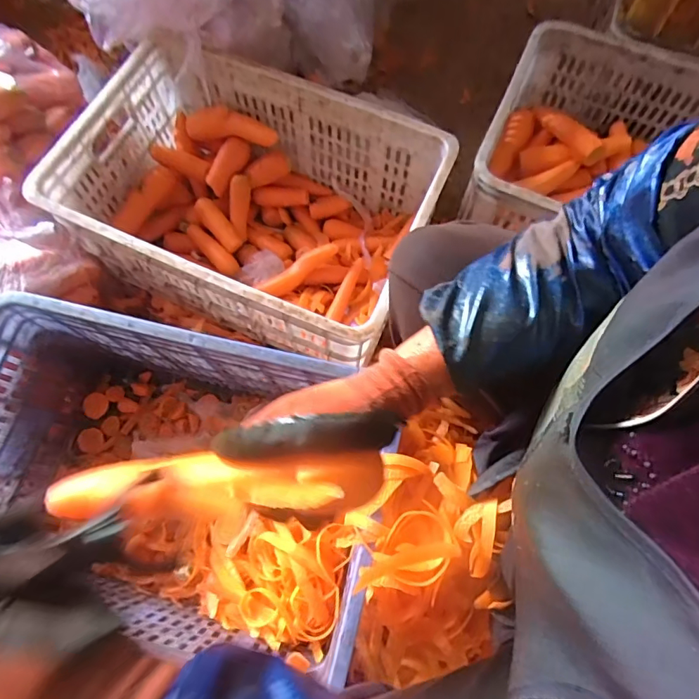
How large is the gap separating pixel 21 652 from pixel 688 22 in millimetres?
1080

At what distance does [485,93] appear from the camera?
3.860 feet

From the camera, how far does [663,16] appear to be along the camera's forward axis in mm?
753

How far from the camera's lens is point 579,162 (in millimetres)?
864

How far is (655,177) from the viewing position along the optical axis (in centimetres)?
26.3

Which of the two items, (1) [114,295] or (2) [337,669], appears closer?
(2) [337,669]

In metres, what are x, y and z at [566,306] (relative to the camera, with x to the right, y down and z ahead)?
(0.146, -0.029, 0.316)

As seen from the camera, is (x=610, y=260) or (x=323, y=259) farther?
(x=323, y=259)

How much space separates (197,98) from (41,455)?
0.67 m

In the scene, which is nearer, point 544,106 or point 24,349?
point 24,349

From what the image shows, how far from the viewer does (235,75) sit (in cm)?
77.3

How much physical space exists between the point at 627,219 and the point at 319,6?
0.86 metres

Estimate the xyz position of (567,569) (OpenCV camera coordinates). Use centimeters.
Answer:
(10.7, 10.8, 23.0)

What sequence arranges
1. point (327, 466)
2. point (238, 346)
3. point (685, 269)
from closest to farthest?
point (685, 269) → point (327, 466) → point (238, 346)

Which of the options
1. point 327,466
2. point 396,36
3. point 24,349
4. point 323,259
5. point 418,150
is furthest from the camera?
point 396,36

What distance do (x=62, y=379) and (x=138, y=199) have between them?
339mm

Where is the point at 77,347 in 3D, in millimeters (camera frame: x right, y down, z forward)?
(-421, -3, 726)

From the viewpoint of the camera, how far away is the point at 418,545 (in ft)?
1.60

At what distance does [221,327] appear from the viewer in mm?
812

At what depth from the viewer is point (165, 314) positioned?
81.9cm

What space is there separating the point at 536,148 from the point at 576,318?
2.372 feet

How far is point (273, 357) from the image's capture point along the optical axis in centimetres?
55.7

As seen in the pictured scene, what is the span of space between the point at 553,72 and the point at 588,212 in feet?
2.38
